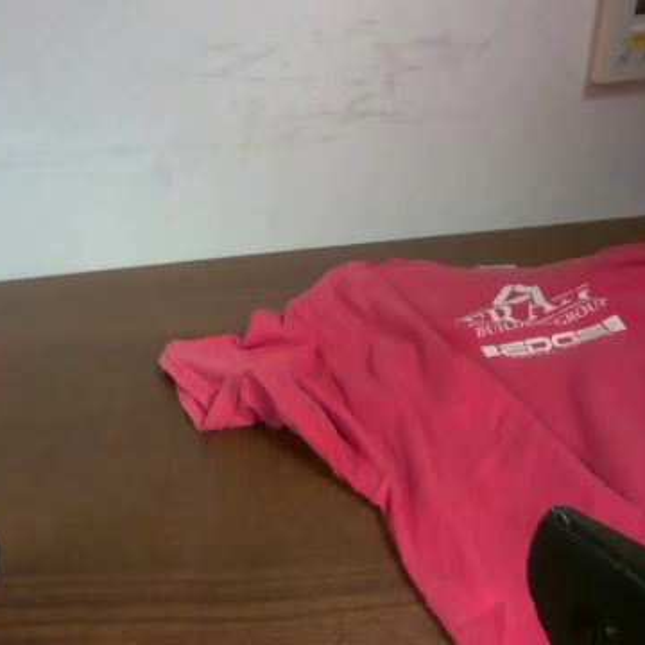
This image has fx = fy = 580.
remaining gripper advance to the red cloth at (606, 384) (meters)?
0.244
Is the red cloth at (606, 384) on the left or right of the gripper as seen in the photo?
right
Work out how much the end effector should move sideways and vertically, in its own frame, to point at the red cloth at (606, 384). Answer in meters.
right 0.217, down 0.116
